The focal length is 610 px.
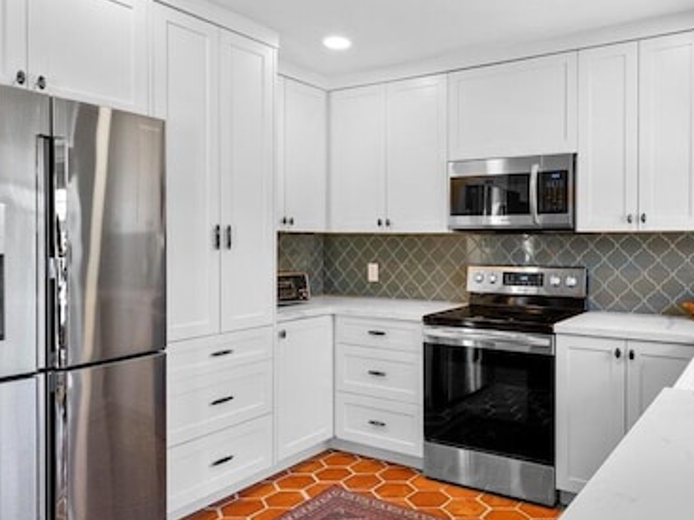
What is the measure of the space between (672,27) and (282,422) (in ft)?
9.10

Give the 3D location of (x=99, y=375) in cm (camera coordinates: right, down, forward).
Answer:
(-86, 41, 231)

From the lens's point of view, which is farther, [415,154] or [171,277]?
[415,154]

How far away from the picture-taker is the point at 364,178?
387 cm

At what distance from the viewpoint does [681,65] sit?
2.69 m

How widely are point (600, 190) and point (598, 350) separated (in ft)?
2.73

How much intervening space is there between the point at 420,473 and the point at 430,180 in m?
1.66

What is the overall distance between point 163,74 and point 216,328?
3.70ft

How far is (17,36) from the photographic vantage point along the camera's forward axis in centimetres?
226

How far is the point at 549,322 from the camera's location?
2924 mm

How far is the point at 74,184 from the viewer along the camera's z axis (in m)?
2.25

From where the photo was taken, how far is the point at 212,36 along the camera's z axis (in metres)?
2.91

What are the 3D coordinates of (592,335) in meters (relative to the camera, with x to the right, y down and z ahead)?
(1.14, 0.35, 2.68)

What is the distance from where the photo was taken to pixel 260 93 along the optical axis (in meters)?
3.14

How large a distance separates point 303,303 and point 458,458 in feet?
4.70

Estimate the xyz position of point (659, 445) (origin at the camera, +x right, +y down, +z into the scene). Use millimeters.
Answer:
(545, 324, 997)

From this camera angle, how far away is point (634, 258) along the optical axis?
3140mm

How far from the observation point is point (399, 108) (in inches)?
146

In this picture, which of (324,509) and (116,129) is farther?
(324,509)

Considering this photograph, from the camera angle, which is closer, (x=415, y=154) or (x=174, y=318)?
(x=174, y=318)

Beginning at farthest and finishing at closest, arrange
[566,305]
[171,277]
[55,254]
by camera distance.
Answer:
[566,305] > [171,277] > [55,254]

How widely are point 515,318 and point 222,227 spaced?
1.52m

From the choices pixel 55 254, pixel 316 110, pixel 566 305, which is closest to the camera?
pixel 55 254
